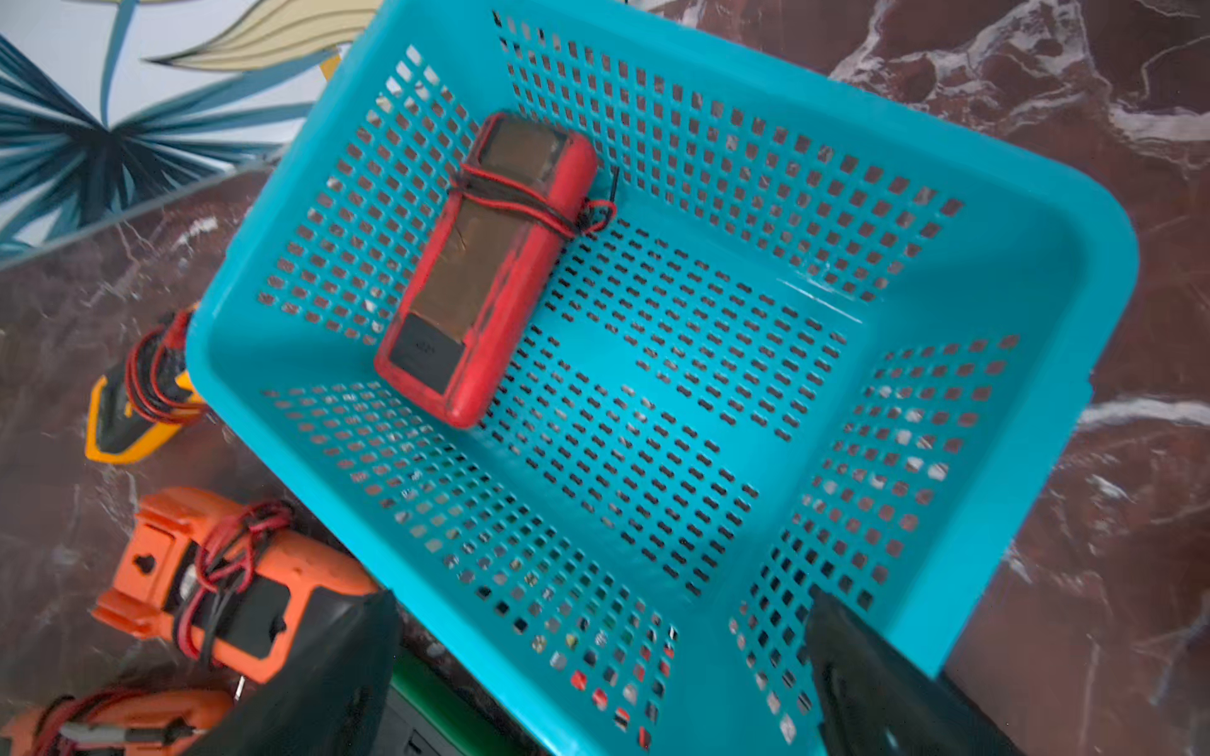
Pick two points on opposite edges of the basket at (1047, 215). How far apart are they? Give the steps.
Real size: about 35.9 cm
Edge pixels: (275, 170), (999, 561)
Apparent size = sqrt((999 - 275)^2 + (561 - 170)^2) = 823 px
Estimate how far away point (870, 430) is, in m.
0.21
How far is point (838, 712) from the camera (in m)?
0.08
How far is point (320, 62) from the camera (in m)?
0.35
